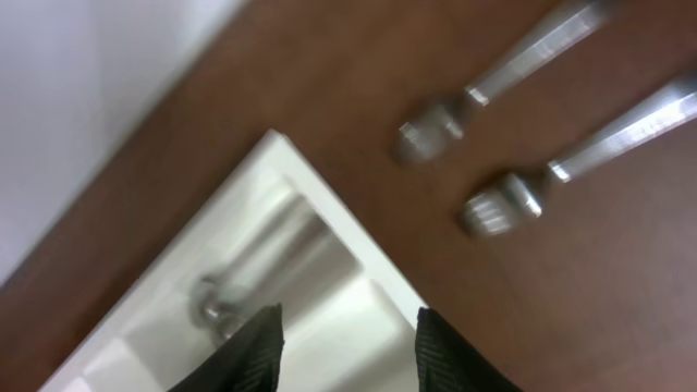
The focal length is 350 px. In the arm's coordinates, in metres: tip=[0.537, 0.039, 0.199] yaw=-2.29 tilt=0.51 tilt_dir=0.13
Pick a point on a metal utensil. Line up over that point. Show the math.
Metal utensil: pixel (506, 203)
Where the gripper would land: (445, 217)
Offset right in the picture ≈ 0.043 m
Offset up in the picture ≈ 0.013 m
Picture right, in the arm's axes = (cos(yaw), sin(yaw)) = (cos(-2.29), sin(-2.29)) = (-0.659, -0.752)
Picture up, in the arm's axes = (-sin(yaw), cos(yaw)) = (0.752, -0.659)
Move = offset right × picture right + offset up × picture up = 0.043 × (-0.659, -0.752) + 0.013 × (0.752, -0.659) = (-0.019, -0.041) m
New position = tip + move = (0.537, 0.039) + (-0.019, -0.041) = (0.518, -0.002) m
Length of the move = √((-0.019)² + (-0.041)²) = 0.045 m
Lined up before moving (within 0.02 m)? 0.045 ≥ 0.02, so no
